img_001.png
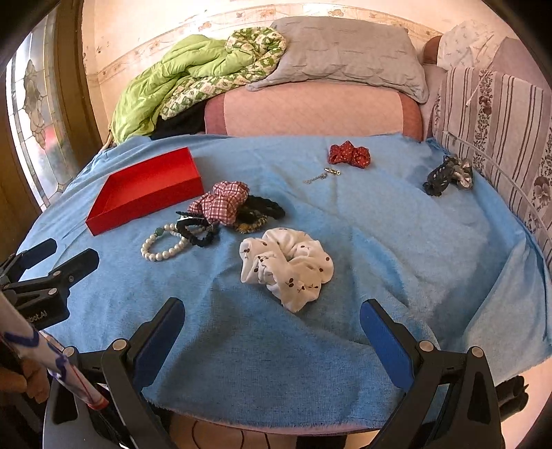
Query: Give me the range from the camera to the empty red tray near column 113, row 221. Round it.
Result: 12 inches
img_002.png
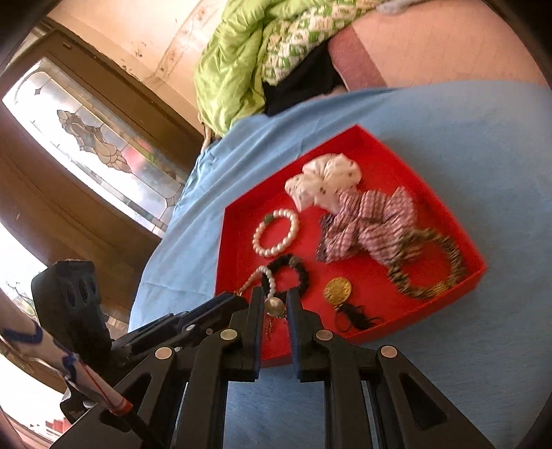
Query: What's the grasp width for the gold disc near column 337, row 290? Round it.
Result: 1 inch
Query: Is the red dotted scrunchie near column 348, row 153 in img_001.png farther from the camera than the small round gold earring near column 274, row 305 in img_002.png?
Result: yes
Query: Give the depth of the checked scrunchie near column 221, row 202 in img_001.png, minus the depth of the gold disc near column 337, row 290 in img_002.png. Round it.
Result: 3 inches
